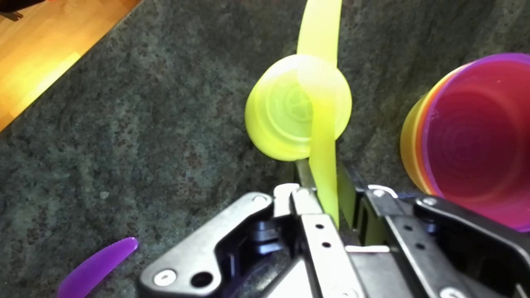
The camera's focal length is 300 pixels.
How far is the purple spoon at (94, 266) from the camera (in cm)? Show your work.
Physical size ~ 2.1 cm
Opposite edges: (87, 258), (105, 277)
Apparent size = sqrt((105 - 87)**2 + (277 - 258)**2) = 26 px
Depth = focal length * physical size / apparent size = 300 * 2.1 / 26 = 24.2 cm
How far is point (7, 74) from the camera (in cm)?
113.3
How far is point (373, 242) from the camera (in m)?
0.114
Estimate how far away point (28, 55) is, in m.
1.137
